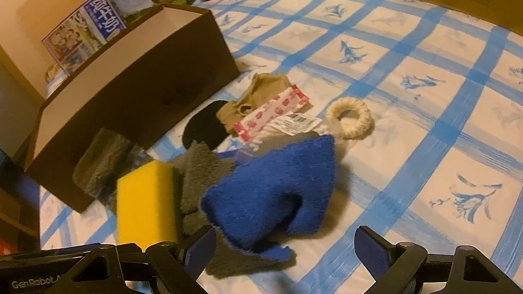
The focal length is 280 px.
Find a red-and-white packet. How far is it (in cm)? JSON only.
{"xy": [289, 101], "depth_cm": 31.7}
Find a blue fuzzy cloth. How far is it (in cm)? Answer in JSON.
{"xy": [283, 191], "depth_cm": 20.3}
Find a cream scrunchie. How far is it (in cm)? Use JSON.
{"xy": [354, 131], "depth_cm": 27.0}
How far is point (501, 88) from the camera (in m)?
0.254
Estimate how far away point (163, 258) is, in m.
0.082
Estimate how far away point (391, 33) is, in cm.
36.9
